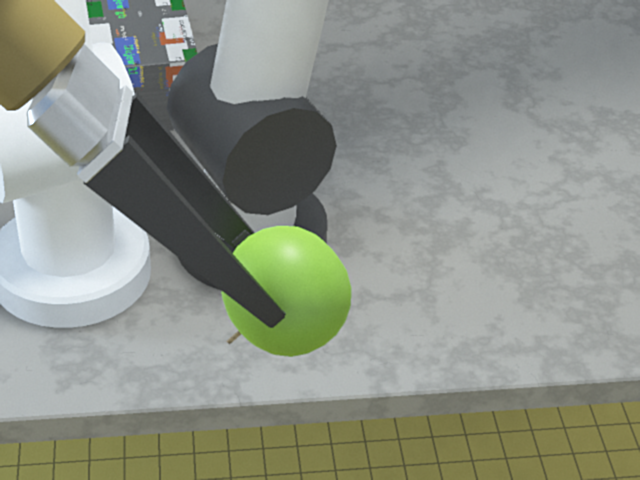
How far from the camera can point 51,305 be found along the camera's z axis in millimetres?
1093

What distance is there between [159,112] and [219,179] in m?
0.270

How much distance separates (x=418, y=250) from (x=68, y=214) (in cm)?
32.1

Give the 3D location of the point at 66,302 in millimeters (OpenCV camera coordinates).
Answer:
(-208, 51, 1092)

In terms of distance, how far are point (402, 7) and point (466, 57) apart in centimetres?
12.1

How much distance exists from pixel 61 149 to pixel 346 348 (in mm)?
556

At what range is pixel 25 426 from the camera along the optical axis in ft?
3.423

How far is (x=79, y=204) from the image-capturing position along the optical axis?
106.8 centimetres

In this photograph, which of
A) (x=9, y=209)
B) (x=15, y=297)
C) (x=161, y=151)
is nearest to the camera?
(x=161, y=151)

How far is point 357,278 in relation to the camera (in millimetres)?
1172

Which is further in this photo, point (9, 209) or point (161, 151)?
point (9, 209)

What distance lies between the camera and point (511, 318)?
3.736 ft

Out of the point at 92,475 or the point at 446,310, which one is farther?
the point at 92,475

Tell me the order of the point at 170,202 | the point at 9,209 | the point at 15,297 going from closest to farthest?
the point at 170,202
the point at 15,297
the point at 9,209

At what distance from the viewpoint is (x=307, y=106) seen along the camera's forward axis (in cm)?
106.5

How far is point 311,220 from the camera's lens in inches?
46.31

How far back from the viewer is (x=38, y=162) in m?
1.010

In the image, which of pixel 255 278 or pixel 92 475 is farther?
pixel 92 475

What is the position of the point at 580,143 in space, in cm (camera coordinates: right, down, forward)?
(26.1, -9.7, 133.5)

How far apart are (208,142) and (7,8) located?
48.4 cm

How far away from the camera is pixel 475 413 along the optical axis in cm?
205.8

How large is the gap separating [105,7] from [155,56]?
0.107 metres

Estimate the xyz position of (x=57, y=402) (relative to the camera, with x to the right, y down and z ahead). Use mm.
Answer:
(-207, 128, 1051)
